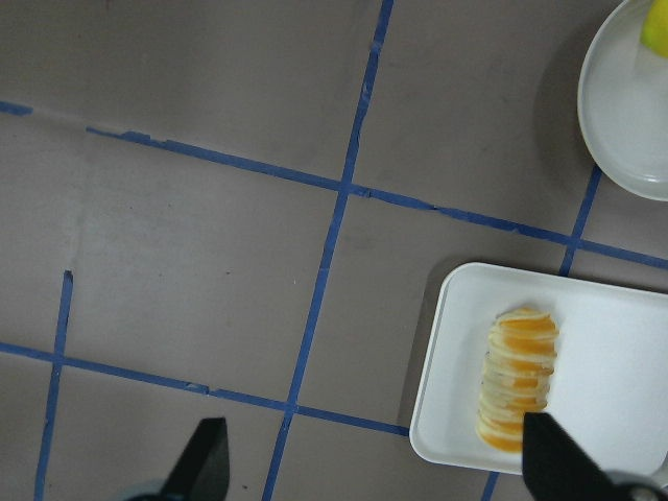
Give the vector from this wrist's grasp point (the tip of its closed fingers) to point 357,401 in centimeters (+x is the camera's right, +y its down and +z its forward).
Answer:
(0.7, 10.4, 35.3)

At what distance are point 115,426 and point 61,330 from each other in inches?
4.62

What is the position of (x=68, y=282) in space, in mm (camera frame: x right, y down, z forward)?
(-271, 35, 480)

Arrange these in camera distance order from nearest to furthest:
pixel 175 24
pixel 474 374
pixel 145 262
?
pixel 175 24, pixel 145 262, pixel 474 374

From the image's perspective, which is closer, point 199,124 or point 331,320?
point 199,124

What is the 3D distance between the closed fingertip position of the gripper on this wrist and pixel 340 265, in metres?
0.327

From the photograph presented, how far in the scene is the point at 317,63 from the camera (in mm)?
446

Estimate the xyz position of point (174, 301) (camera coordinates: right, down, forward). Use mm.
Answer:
(-167, 54, 487)

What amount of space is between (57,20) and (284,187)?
9.88 inches

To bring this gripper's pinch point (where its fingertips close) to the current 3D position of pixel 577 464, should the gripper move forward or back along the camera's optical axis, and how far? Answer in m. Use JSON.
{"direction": "back", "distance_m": 0.045}

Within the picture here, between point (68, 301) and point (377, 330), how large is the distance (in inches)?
12.34

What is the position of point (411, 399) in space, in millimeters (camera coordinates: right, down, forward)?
(76, 162, 514)

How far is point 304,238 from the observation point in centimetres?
47.7

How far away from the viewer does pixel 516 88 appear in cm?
45.4

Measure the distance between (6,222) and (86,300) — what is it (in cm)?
10.5

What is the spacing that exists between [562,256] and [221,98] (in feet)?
1.205

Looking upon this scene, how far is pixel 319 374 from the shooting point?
505 mm

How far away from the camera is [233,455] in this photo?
52.2cm

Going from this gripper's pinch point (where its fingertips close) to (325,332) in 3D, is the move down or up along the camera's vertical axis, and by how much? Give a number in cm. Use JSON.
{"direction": "down", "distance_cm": 2.8}

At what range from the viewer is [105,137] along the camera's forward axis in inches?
17.80

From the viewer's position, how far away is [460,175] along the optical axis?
0.468m

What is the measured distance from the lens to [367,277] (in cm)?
48.6

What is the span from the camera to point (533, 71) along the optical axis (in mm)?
451

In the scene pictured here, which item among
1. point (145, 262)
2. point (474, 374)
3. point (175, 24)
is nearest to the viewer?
point (175, 24)

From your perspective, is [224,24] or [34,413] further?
[34,413]

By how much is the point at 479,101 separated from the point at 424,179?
0.088 m

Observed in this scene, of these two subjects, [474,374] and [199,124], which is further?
[474,374]
